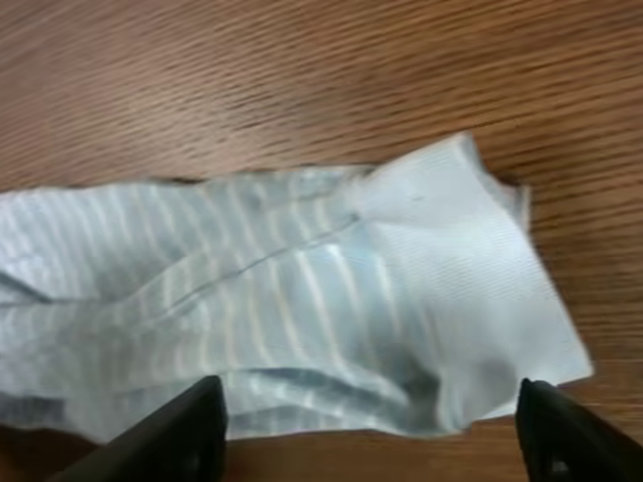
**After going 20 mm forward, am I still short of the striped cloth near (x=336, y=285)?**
yes

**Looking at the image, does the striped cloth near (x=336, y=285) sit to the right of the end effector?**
no

